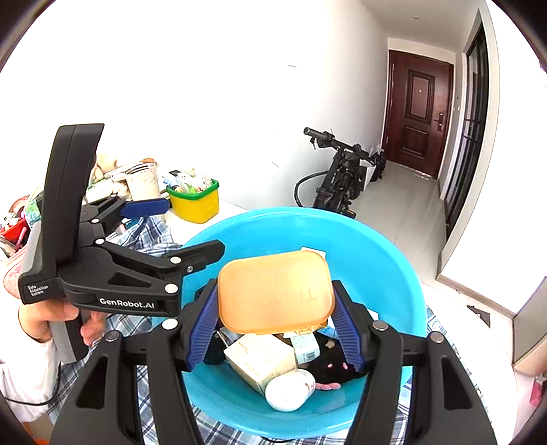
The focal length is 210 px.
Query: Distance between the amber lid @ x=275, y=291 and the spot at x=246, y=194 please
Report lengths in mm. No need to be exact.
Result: 1106 millimeters
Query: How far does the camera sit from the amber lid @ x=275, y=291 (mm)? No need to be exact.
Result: 103 millimeters
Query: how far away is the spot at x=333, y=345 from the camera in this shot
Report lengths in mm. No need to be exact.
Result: 224 millimeters
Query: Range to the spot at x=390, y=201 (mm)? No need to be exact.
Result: 2208 millimeters
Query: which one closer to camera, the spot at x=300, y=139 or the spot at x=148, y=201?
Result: the spot at x=148, y=201
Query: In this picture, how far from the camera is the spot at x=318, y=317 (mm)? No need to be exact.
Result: 96 millimeters
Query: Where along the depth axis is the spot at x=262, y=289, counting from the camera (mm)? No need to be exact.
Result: 104 millimeters
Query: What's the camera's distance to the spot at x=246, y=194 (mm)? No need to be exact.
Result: 1176 millimeters
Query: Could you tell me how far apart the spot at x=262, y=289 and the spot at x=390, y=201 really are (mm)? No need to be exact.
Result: 2560 millimeters
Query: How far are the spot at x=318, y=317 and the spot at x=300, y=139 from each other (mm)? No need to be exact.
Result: 1446 millimeters
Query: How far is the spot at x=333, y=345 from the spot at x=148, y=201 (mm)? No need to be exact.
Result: 270 millimeters
